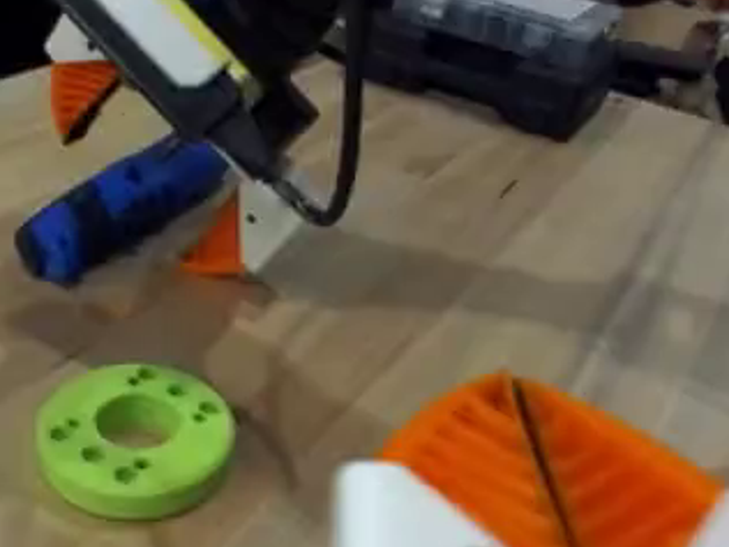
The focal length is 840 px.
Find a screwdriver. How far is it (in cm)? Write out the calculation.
Pixel: (114, 204)
Edges: (98, 171), (143, 241)
Span in pixels = sqrt((143 - 98)^2 + (241 - 171)^2) = 83 px
Physical span ≈ 5.1 cm
Distance = focal length * physical span / span in pixels = 840 * 5.1 / 83 = 51.6 cm
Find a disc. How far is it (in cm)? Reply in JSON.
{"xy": [137, 432], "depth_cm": 39.9}
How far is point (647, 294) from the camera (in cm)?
58.0
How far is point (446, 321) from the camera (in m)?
0.520
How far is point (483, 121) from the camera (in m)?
0.806
